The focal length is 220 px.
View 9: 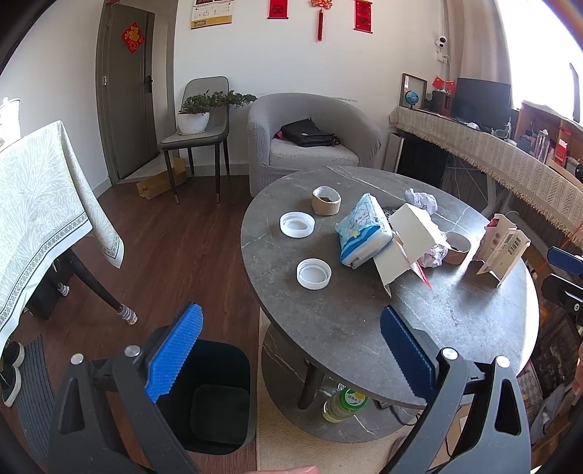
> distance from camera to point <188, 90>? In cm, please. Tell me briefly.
Roughly 123.7 centimetres from the viewpoint.
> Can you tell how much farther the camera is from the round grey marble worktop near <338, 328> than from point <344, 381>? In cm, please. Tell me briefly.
Just about 3.3 centimetres.
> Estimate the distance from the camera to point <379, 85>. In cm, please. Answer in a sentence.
That's 130.6 centimetres.
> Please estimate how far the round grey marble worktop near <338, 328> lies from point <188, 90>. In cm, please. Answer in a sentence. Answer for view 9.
I'd say 176.9 centimetres.
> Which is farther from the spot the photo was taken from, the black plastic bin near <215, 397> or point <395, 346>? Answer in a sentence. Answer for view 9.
That would be the black plastic bin near <215, 397>.
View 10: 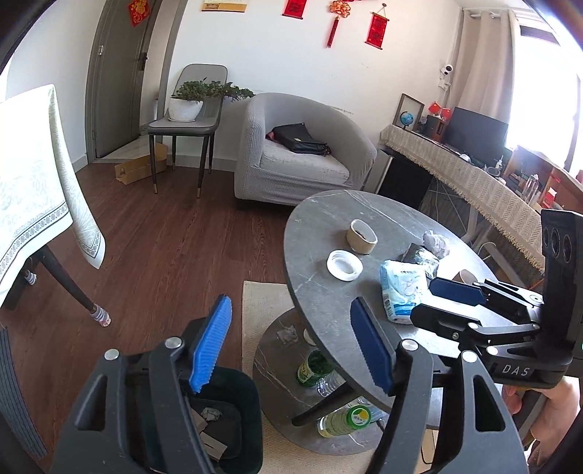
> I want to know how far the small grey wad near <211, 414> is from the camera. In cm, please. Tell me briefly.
42.3 centimetres from the camera.
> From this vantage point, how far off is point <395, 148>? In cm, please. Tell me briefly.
Estimated at 144.7 centimetres.
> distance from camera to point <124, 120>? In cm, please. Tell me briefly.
Depth: 164.3 centimetres.
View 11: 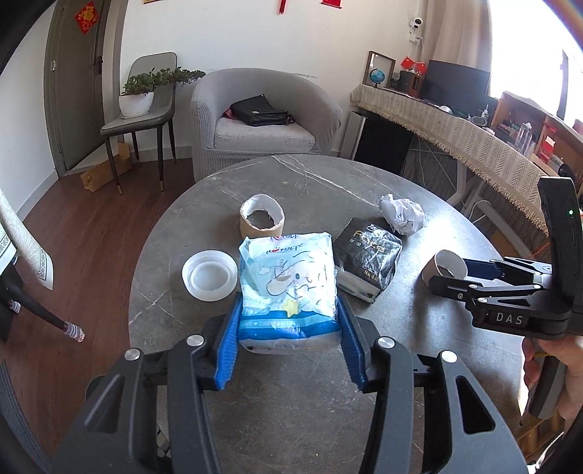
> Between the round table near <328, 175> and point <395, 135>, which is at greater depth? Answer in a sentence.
The farther one is point <395, 135>.
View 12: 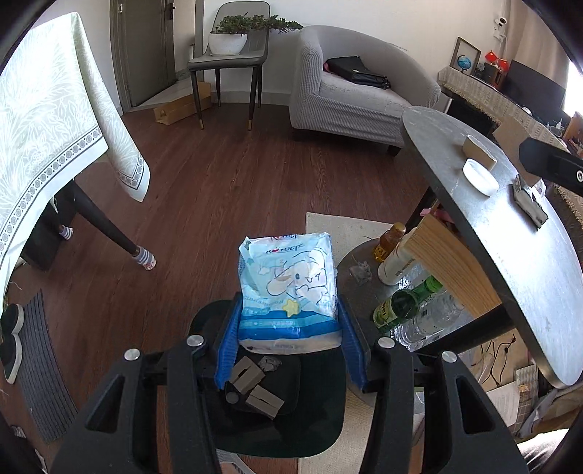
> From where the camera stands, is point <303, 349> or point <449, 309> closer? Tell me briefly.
Going with point <303, 349>.
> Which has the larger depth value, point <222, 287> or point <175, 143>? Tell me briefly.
Point <175, 143>, I'd say.
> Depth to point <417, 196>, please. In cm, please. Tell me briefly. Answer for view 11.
About 33.2 centimetres from the camera.
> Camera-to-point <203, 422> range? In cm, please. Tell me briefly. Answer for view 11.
Approximately 4.1 centimetres.
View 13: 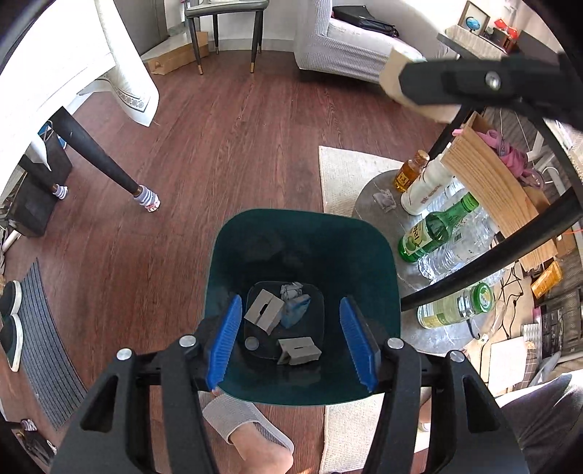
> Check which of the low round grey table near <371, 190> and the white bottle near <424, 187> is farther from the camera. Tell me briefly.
Looks like the low round grey table.
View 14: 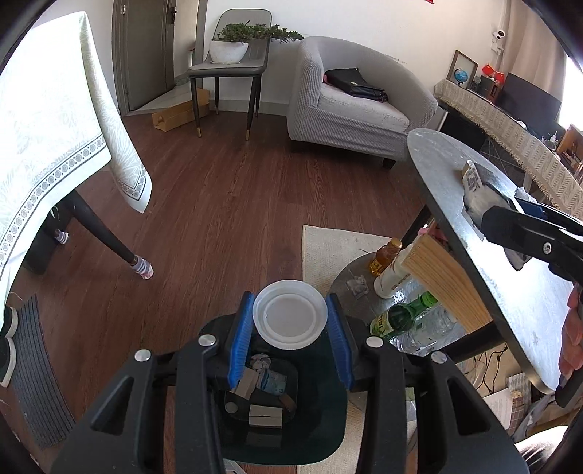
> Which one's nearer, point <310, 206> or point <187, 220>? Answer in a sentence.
The closer one is point <187, 220>.
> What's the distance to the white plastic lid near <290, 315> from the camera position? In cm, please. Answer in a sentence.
It's 12.0 centimetres away.
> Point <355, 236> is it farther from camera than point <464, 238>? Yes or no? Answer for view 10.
No.
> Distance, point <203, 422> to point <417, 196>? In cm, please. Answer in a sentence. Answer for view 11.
It comes to 39.7 centimetres.
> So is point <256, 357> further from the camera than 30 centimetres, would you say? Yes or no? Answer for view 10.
Yes.
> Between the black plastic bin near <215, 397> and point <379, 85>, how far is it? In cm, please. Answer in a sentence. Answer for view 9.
It comes to 203.5 centimetres.
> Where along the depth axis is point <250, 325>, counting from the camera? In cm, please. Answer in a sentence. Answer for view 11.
It's roughly 9.9 centimetres from the lens.
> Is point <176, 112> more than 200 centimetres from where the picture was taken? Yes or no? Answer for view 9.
No.
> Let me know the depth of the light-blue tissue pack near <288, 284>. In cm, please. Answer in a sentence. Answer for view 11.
I'd estimate 11.1 centimetres.
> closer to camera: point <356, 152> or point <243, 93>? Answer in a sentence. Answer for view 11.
That's point <243, 93>.
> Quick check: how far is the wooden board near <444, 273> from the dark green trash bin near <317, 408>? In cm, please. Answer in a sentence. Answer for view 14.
I'd say 32.8 centimetres.
